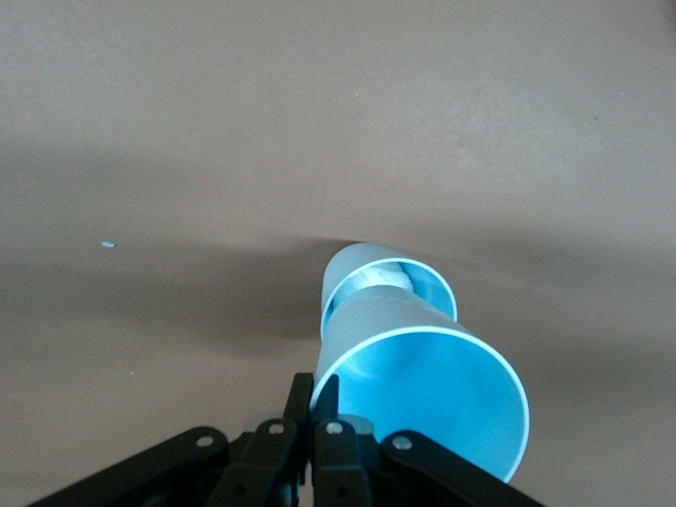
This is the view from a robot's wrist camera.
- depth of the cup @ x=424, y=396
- 202 mm
